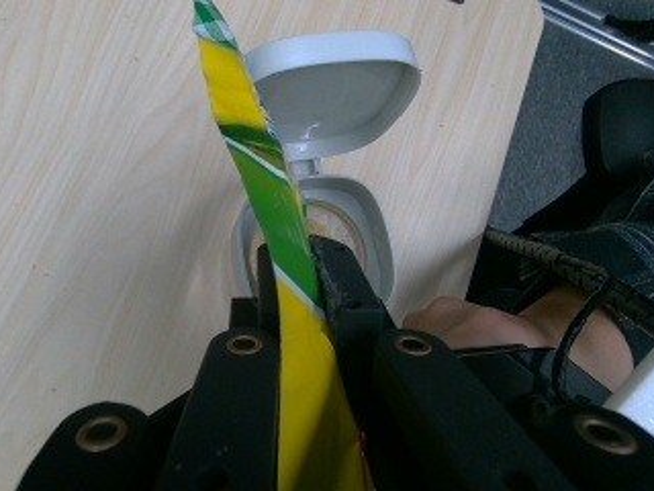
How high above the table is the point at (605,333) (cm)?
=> 10.8 centimeters
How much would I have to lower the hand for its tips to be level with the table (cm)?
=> 19.6 centimeters
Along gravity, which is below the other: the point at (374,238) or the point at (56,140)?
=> the point at (56,140)
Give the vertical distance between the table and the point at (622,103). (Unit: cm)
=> 3.6 centimeters
